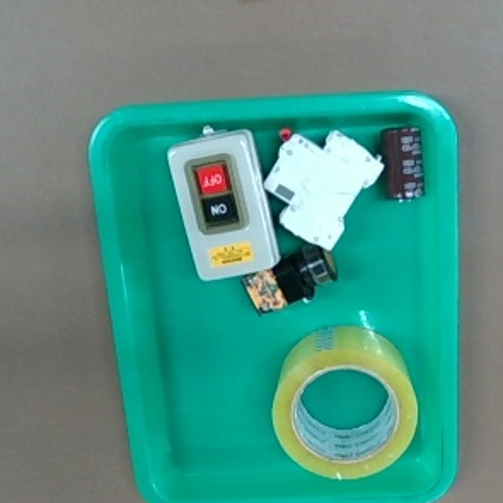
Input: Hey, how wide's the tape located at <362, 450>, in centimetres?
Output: Somewhere near 10.8 centimetres.
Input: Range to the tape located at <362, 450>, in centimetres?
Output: 52.5 centimetres or so.
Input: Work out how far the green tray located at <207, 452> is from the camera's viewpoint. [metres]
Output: Estimated at 0.568 metres.
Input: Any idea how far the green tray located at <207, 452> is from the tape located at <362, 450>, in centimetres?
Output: It's about 13.8 centimetres.
